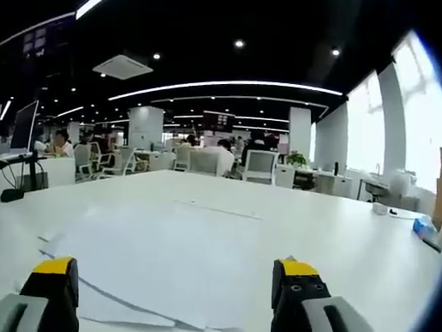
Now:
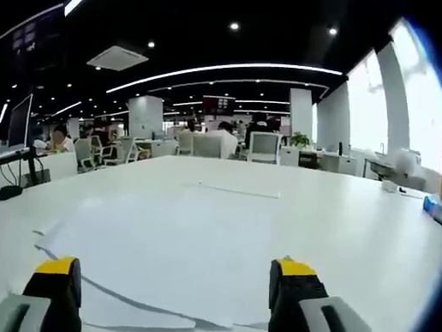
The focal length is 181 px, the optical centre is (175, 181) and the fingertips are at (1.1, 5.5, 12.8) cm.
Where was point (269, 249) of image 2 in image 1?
[258, 264]
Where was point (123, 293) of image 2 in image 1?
[120, 296]
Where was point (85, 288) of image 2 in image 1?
[82, 289]
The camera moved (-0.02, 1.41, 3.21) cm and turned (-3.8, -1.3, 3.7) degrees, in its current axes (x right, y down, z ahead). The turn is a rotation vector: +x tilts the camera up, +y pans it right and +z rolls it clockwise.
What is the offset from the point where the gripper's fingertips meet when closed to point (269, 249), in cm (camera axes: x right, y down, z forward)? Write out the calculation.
Same point in image 1: (258, 264)
Lens distortion: too large to triangulate
Depth ≈ 21.7 cm
Right of the camera ≈ 13.3 cm
Down from the camera ≈ 9.6 cm
Offset = (right, down, depth) − fingertips = (13.3, 9.6, 21.7) − (1.1, 5.5, 12.8) = (12.2, 4.1, 8.9) cm
Between the fingers? no
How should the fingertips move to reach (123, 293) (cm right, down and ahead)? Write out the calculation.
Same point in image 1: (120, 296)
Lens distortion: too large to triangulate
Depth ≈ 15.2 cm
Right of the camera ≈ -5.2 cm
Down from the camera ≈ 11.4 cm
Offset = (right, down, depth) − fingertips = (-5.2, 11.4, 15.2) − (1.1, 5.5, 12.8) = (-6.3, 5.9, 2.4) cm
Between the fingers? no
